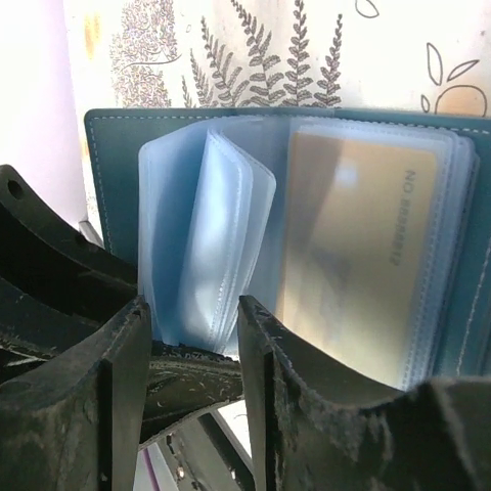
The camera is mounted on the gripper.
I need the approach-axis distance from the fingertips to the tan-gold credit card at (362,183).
Looking down the gripper's axis, the fingertips are behind the tan-gold credit card by 1.4 centimetres.
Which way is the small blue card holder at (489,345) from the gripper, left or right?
From the hand's current position, the small blue card holder is to the right.
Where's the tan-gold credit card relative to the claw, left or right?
Relative to the end effector, the tan-gold credit card falls on the right.
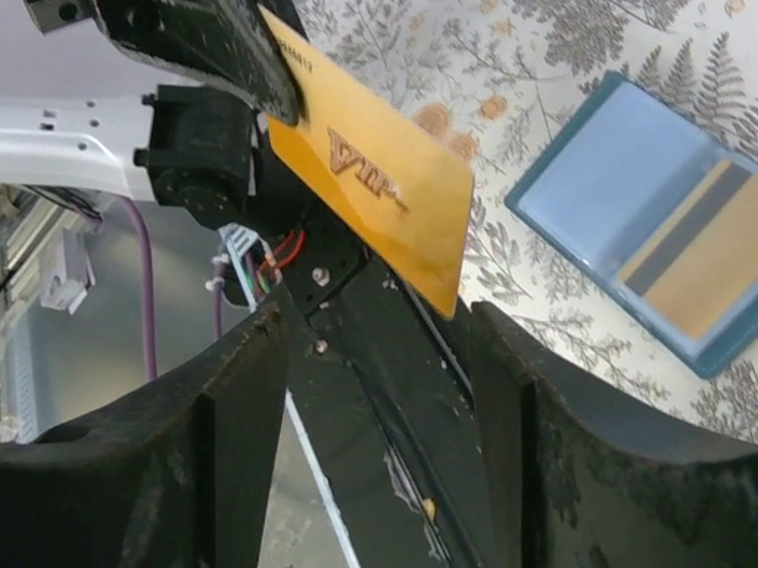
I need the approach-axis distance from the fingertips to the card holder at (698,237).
Looking down the gripper's axis, the fingertips are behind the card holder by 13.0 centimetres.
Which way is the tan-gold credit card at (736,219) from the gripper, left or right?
From the hand's current position, the tan-gold credit card at (736,219) is to the right.
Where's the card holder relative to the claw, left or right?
Relative to the end effector, the card holder falls on the right.
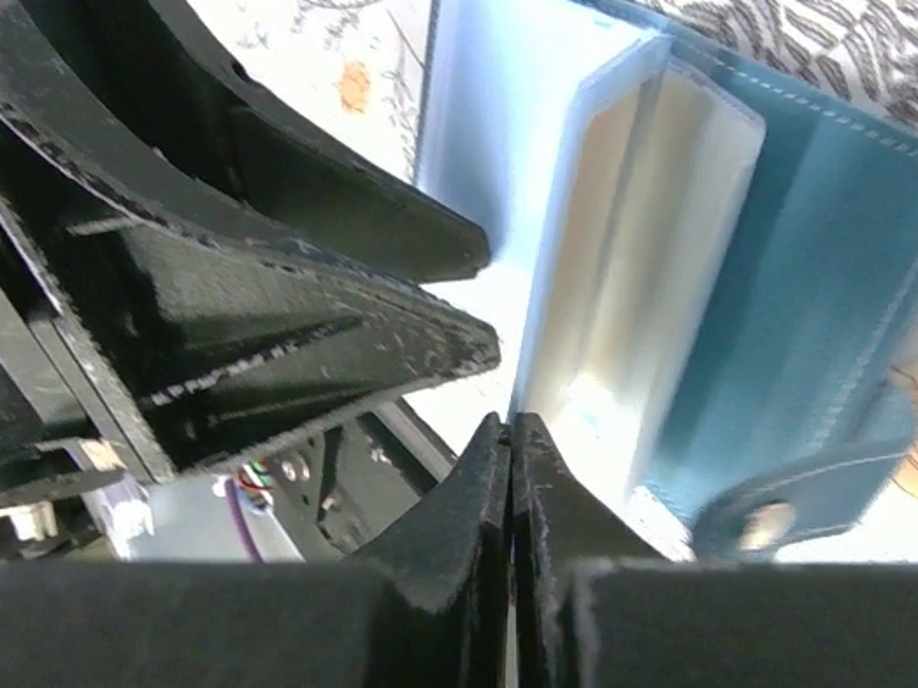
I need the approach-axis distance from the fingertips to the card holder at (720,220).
Looking down the gripper's axis, the fingertips are behind the card holder at (720,220) by 4.4 centimetres.
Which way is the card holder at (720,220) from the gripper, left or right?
From the hand's current position, the card holder at (720,220) is to the right.
